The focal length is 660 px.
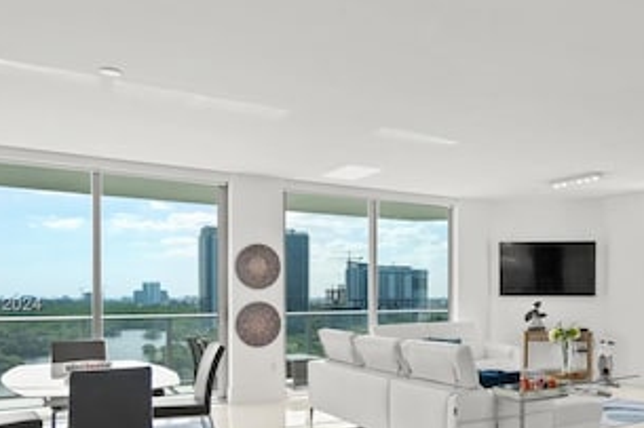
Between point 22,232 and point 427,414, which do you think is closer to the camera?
point 427,414

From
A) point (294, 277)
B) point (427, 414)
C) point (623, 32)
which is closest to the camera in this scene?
point (623, 32)

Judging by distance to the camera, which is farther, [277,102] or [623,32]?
[277,102]

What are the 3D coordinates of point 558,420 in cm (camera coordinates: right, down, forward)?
(180, 157, 464)

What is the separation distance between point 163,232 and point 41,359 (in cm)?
186

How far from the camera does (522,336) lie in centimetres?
925

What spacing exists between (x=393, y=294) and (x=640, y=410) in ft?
12.7

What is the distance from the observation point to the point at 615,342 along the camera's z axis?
870cm

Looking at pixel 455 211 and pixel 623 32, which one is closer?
pixel 623 32

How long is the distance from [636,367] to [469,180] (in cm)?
361

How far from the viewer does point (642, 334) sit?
8.39m

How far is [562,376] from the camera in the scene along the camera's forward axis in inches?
214

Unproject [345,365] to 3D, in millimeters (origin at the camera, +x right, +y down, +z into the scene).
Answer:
(231, 1429, 6087)

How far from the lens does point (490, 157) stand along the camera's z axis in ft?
22.2

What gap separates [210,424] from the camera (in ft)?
18.8

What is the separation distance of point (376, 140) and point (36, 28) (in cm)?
303

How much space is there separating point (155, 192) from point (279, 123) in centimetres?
289

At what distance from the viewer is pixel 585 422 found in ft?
15.6

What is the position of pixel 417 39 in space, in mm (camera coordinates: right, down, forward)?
(553, -960, 3784)

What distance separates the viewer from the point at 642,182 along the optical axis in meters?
7.77

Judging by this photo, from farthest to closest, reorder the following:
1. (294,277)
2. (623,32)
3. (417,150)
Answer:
(294,277) > (417,150) > (623,32)

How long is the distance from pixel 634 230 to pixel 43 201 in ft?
24.1

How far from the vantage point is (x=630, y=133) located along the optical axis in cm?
555
